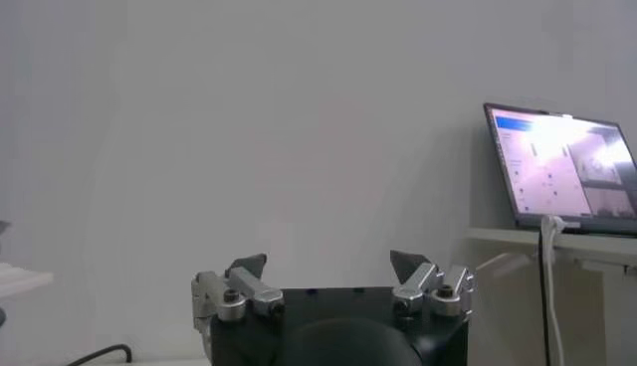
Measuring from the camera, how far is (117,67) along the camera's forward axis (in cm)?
54.3

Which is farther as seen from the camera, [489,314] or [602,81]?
[602,81]

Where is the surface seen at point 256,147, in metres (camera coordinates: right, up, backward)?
(-0.121, 0.072, -0.608)

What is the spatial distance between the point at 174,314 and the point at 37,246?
0.783ft

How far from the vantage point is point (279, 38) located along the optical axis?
0.631m

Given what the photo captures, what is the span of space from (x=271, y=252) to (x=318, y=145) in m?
0.219

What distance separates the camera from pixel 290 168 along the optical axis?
620 millimetres

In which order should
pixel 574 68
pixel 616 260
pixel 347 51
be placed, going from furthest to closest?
pixel 574 68, pixel 347 51, pixel 616 260

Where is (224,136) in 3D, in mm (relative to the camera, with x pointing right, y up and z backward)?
(-176, 90, -595)

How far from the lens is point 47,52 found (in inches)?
20.46

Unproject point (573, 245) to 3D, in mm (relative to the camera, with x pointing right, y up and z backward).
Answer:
(346, -80, -450)

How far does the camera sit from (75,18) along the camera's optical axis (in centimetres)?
53.4

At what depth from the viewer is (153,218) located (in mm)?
561

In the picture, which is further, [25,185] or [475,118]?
[475,118]

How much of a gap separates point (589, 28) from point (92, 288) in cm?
123.5

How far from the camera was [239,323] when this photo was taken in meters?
0.135

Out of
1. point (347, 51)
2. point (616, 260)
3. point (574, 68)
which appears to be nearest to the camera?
point (616, 260)

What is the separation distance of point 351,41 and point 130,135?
0.452 meters

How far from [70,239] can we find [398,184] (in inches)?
23.12

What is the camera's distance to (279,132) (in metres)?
0.619

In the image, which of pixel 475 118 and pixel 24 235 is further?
pixel 475 118

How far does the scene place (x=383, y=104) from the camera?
26.61 inches

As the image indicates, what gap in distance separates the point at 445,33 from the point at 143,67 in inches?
24.25
